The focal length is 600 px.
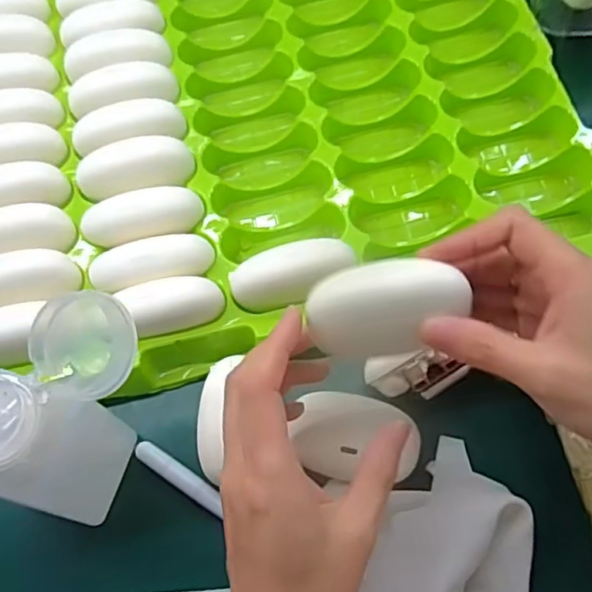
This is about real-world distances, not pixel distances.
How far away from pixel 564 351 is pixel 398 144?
20.8cm

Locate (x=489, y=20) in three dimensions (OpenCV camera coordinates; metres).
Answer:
(0.131, -0.185, 0.420)

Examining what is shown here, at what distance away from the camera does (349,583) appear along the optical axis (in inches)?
8.80

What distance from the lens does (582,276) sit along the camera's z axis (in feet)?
0.758

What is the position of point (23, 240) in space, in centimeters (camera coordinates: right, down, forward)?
(-15.5, -3.1, 34.3)

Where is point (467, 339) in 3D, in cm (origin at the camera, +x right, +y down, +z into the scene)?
(6.8, 1.8, 23.8)

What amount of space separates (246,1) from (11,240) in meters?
0.245

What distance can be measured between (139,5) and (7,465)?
1.030 ft

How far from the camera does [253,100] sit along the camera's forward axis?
42.2cm

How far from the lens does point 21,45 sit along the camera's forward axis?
0.402 meters

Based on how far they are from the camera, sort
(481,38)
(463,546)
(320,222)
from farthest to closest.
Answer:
(481,38) > (320,222) > (463,546)

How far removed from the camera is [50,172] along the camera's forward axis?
1.162 feet

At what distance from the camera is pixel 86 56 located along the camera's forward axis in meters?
0.402

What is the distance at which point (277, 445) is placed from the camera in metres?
0.226

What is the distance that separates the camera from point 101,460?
28.9cm

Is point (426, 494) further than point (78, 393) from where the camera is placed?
Yes

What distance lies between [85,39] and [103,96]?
4.9cm

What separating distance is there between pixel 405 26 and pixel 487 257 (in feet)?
0.699

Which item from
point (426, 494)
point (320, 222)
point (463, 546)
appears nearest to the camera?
point (463, 546)

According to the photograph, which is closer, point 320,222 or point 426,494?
point 426,494

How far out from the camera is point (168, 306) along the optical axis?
309mm

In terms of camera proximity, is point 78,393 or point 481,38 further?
point 481,38

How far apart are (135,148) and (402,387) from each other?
203mm
